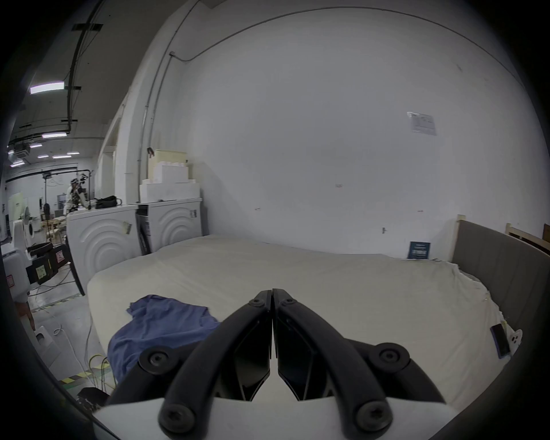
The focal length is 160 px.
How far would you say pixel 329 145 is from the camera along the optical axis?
102.8 cm

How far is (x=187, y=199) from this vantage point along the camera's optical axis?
133.5 cm

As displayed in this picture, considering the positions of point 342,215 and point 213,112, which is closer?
point 342,215

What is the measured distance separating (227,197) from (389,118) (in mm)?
1495

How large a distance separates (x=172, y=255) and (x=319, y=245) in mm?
1023

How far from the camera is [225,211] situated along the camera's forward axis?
1513 millimetres

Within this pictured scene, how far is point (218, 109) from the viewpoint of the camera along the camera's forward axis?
138.0 centimetres

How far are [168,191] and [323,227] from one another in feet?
4.21

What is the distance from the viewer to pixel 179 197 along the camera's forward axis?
1.29 meters

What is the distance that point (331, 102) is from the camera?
95.2cm

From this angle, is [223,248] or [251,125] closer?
[223,248]

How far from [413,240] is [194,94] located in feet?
8.97

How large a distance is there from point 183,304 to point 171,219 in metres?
0.93

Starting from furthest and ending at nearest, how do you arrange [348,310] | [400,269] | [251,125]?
[251,125], [400,269], [348,310]

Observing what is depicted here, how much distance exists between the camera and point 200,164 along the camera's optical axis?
1587 mm

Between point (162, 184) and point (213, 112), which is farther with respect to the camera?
point (213, 112)

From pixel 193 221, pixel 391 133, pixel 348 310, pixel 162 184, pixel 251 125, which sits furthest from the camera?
pixel 193 221

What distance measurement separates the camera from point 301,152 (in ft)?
3.68

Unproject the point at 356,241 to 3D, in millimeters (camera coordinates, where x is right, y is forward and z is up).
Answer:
(568, 1044, -144)

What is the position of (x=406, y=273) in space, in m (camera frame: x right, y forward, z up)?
(0.704, 0.654, -0.285)

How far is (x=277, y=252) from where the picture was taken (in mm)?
1053

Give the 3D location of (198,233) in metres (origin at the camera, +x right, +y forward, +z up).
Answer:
(-0.748, 1.470, -0.125)

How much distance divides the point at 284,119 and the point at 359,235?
3.450ft
